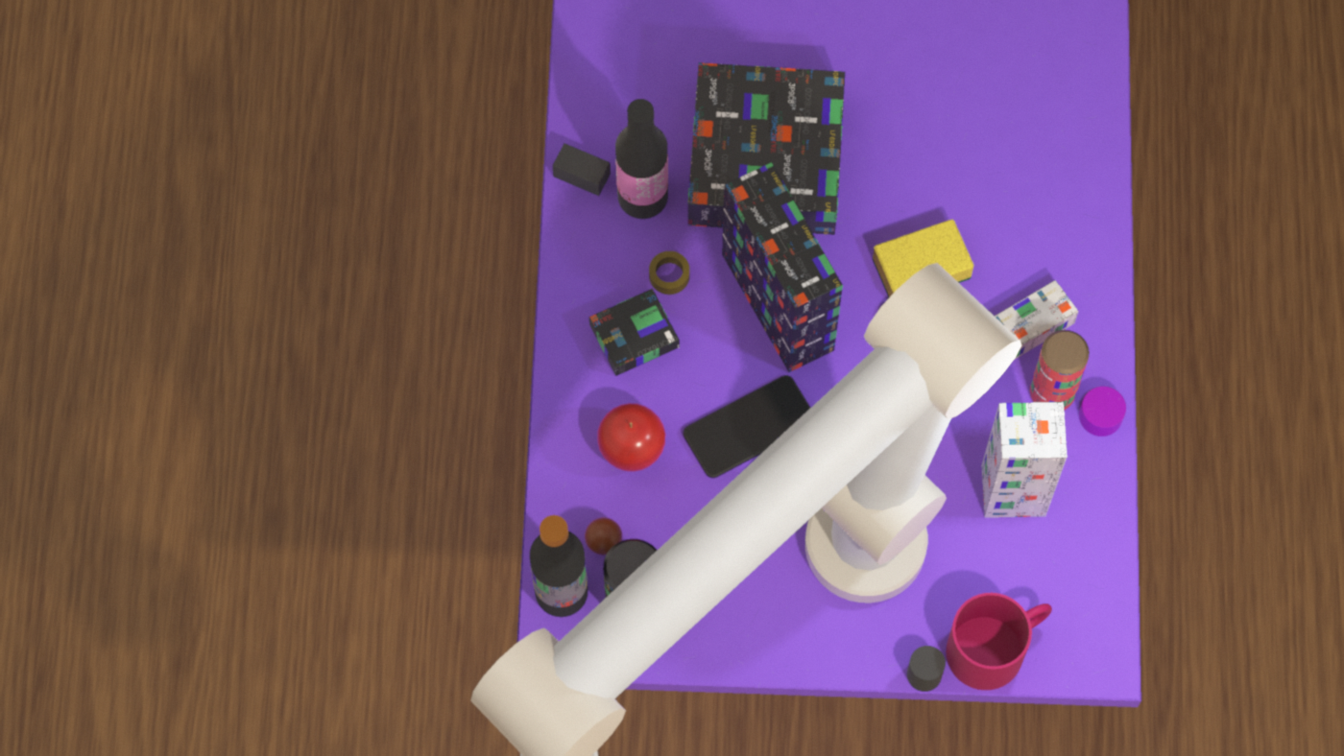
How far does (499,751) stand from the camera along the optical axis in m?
4.32

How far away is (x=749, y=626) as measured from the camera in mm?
3433

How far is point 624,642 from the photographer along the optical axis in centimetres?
298.2

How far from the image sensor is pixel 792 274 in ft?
11.05

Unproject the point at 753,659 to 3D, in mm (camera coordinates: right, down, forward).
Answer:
(91, 315, 3420)

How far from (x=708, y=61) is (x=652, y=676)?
2.514 ft

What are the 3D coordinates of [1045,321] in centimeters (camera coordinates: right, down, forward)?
(43.0, -6.5, 352.1)

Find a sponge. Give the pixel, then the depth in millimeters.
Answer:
[921,253], 3552 millimeters

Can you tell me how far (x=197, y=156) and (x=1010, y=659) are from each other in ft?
5.83

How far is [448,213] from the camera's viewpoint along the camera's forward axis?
4615 millimetres

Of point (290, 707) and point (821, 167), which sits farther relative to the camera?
point (290, 707)

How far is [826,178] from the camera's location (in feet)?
11.67

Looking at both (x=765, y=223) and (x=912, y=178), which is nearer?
(x=765, y=223)

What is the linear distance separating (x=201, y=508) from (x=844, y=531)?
1.41 metres

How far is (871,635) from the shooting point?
3.43 m

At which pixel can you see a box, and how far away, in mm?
[581, 169], 3597 mm

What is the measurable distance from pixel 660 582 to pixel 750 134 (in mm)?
776

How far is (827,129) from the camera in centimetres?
358.0

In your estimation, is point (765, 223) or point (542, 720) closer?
point (542, 720)
